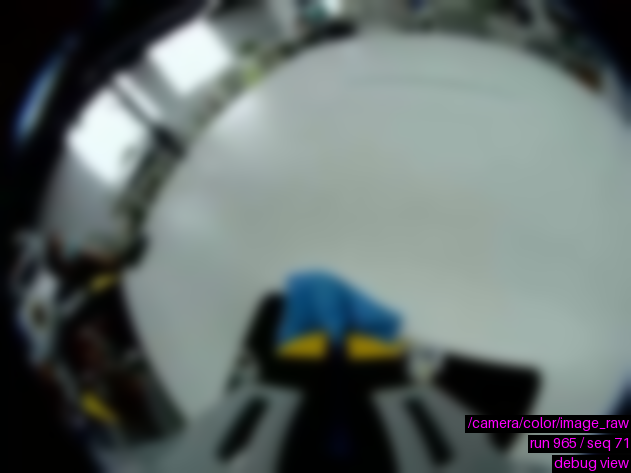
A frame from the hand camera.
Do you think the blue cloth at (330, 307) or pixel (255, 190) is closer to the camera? the blue cloth at (330, 307)
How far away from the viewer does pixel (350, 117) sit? The camera is 247 millimeters from pixel (350, 117).
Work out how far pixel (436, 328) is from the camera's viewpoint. About 115 millimeters from the camera.
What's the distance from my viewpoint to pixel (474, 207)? 138 millimeters.
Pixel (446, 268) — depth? It's roughly 129 millimeters from the lens.
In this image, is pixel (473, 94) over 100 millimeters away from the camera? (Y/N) Y
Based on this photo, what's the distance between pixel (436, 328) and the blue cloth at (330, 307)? About 72 millimeters.
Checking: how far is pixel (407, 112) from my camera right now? Estimated at 217 millimeters.
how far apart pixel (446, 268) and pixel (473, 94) Approximately 293 millimeters.
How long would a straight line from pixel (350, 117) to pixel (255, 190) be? Somewhere around 160 millimeters.
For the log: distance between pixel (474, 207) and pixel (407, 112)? Roughly 159 millimeters in a straight line.
